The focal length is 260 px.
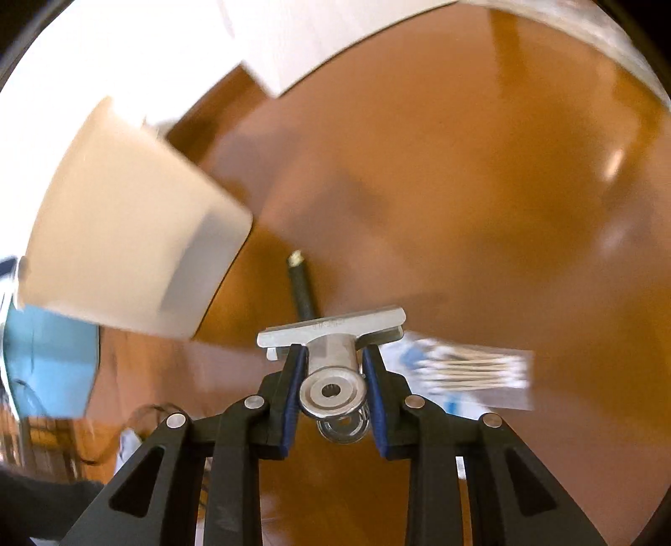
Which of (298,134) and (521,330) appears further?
(298,134)

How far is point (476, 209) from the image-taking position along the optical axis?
0.19m

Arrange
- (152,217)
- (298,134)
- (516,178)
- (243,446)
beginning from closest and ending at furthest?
(243,446) < (516,178) < (152,217) < (298,134)

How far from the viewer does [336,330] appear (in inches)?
5.28

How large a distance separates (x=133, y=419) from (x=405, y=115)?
2.228ft

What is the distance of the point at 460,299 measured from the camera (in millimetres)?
182

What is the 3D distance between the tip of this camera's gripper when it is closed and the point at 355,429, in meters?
0.04

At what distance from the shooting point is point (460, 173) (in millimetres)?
209

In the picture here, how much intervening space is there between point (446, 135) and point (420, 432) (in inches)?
11.18

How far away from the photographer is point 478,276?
0.591 ft

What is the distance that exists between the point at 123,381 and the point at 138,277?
0.36 m

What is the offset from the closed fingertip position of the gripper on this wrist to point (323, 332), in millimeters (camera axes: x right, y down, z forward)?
(-6, -14, 6)

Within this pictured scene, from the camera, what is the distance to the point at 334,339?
0.13m

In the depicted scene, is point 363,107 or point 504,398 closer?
point 504,398

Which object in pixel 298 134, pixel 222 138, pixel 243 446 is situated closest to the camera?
pixel 243 446

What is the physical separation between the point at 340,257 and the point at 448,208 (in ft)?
0.36

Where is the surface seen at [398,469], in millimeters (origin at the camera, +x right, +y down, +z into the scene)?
(51, 142, 162)

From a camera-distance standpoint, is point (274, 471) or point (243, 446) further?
point (274, 471)

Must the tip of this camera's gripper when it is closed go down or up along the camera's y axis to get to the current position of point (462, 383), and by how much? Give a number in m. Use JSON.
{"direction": "down", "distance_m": 0.032}

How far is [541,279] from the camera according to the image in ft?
0.51

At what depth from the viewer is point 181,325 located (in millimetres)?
305

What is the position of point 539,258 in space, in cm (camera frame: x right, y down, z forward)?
(16.6, -2.4, 15.8)

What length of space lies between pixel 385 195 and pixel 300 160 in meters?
0.14

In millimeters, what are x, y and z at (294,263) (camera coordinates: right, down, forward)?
(-37, -24, 252)

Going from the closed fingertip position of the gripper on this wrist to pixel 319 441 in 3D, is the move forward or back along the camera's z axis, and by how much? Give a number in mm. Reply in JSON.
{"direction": "forward", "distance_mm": 67}

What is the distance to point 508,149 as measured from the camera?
19.0cm

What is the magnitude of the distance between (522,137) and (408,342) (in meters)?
0.25
